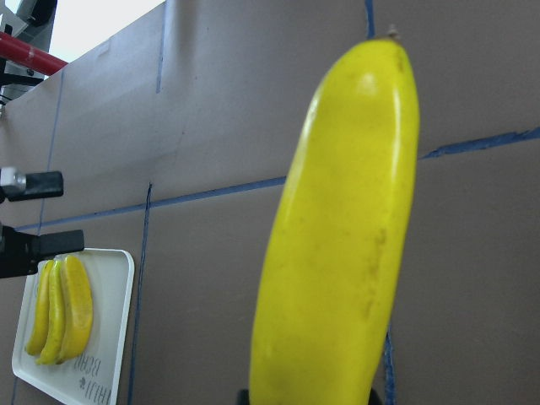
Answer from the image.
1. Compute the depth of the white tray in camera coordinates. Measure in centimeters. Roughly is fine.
64 centimeters
